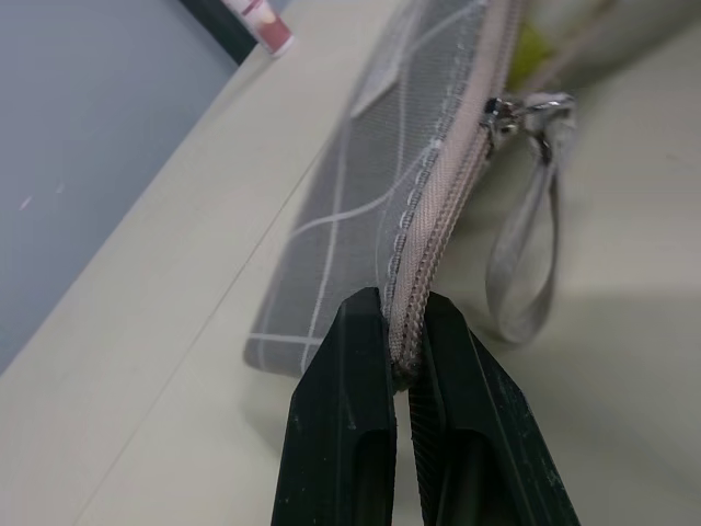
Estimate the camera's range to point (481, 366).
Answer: Its depth is about 6.7 centimeters.
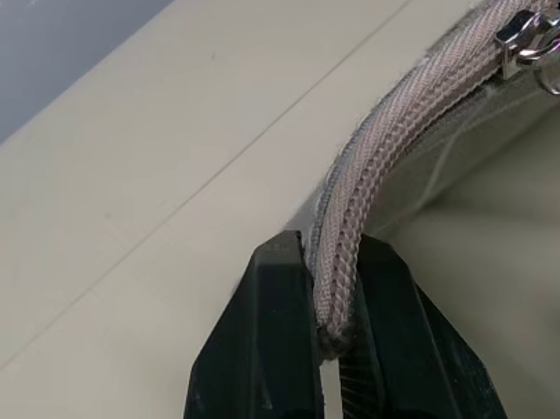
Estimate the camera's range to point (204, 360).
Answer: Its depth is about 6.7 centimeters.
